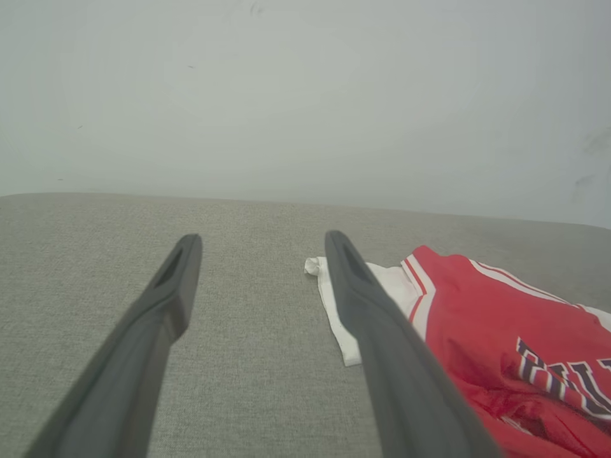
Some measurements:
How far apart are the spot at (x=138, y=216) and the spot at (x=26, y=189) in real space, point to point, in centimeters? I get 41.5 centimeters.
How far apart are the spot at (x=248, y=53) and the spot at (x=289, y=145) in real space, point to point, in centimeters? I get 17.5 centimeters.
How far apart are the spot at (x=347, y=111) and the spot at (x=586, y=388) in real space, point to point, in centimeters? I get 50.3 centimeters.
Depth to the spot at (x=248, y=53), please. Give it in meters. Close to 0.503 meters.
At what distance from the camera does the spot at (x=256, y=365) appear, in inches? The depth is 9.1 inches.
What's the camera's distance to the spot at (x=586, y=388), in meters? Depth: 0.203 meters.
